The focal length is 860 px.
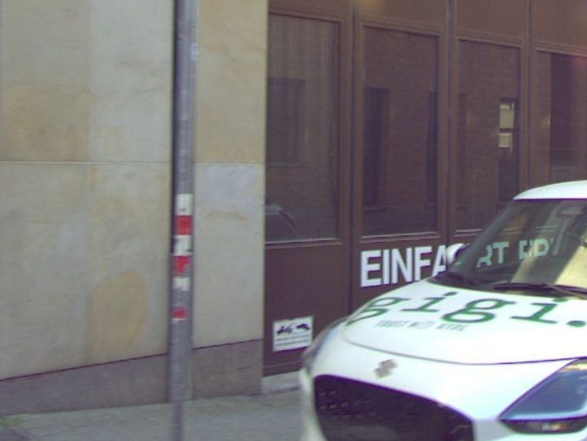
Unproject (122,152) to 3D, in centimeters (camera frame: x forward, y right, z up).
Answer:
(583, -114, 44)

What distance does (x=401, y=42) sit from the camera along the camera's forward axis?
7.83 m

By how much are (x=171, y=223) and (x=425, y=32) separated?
329cm

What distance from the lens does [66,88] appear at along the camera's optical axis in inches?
218

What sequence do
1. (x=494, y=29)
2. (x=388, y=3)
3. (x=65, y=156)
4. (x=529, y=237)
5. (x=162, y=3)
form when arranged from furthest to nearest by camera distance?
(x=494, y=29) → (x=388, y=3) → (x=162, y=3) → (x=65, y=156) → (x=529, y=237)

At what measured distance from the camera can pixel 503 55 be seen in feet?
28.3

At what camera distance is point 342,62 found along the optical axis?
7.47 meters

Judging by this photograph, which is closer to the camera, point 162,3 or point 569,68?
point 162,3

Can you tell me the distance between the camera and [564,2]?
30.1ft

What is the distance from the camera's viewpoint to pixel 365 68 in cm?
762

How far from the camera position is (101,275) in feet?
19.0

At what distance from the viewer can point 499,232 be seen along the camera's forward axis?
14.8ft

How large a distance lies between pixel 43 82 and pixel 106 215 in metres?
0.92

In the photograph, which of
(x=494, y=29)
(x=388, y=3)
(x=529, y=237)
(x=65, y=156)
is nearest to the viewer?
(x=529, y=237)

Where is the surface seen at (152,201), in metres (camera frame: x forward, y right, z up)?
(6.00, -0.97, 0.13)

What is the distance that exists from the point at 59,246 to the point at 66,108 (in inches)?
33.2

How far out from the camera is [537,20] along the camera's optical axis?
888cm

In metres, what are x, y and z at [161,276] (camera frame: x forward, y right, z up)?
(6.08, -0.91, -0.37)

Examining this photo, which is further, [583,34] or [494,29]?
[583,34]

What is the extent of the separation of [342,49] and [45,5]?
2835 mm

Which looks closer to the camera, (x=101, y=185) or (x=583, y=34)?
(x=101, y=185)

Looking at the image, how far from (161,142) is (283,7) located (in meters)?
1.76

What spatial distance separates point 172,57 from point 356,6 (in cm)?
216
